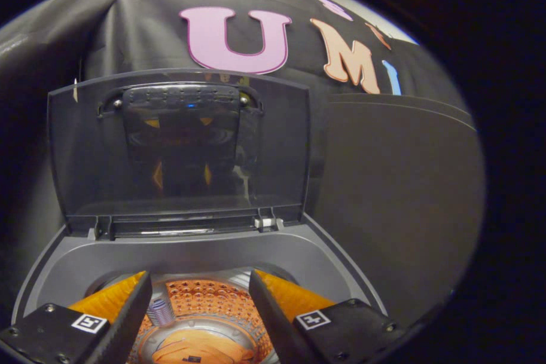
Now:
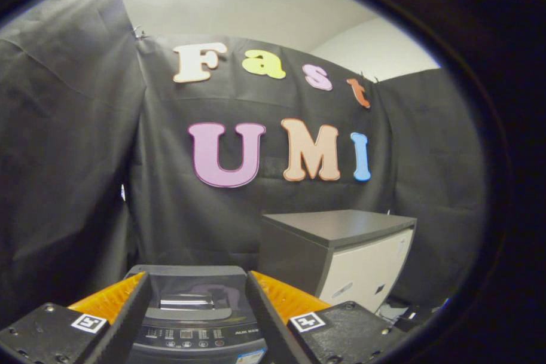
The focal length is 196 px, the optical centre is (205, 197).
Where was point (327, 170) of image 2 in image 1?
[368, 83]
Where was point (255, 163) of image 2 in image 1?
[283, 50]
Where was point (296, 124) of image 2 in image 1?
[328, 27]
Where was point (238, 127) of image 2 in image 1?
[253, 13]
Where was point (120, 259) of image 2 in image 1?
hidden
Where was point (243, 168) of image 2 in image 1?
[265, 53]
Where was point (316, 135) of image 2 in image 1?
[351, 46]
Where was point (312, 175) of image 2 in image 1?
[354, 81]
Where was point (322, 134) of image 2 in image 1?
[356, 47]
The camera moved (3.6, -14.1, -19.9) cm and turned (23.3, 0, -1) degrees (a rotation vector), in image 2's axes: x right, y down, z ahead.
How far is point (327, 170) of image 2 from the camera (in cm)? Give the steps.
Same point in image 1: (368, 83)
Lens distortion: too large to triangulate
Depth by eye ≈ 72.9 cm
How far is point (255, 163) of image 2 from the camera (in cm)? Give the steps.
Same point in image 1: (283, 50)
Lens distortion: too large to triangulate
Depth by eye ≈ 70.3 cm
